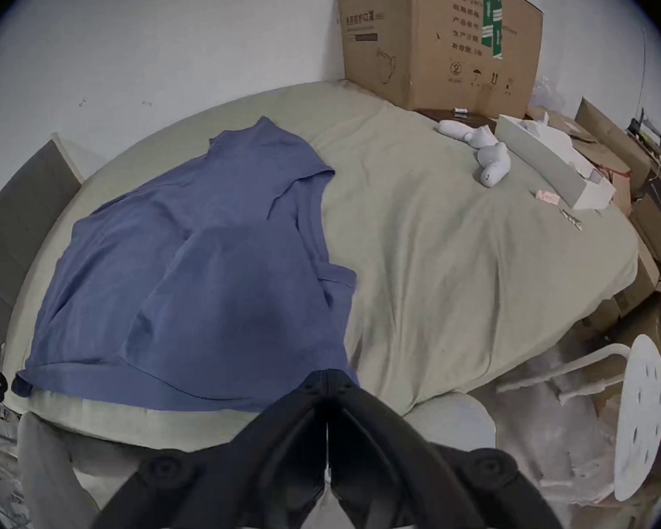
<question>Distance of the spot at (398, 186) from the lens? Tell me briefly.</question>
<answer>Close to 297 mm.</answer>
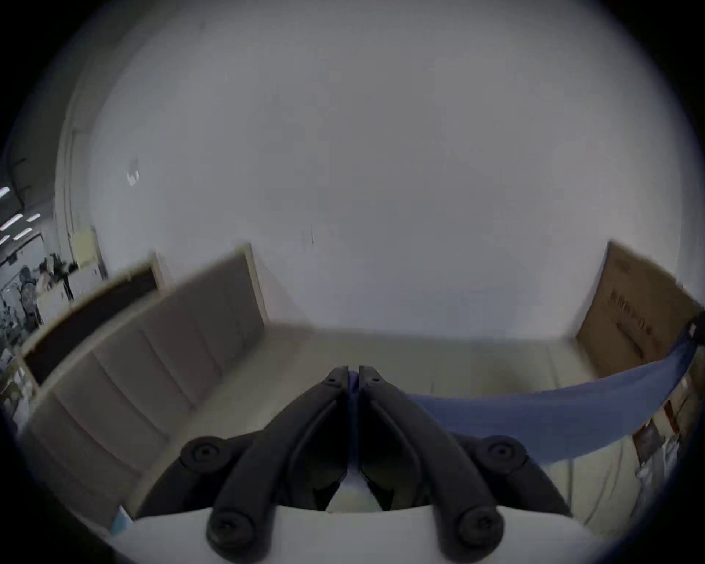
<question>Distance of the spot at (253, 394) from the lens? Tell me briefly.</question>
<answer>Close to 465 mm.</answer>
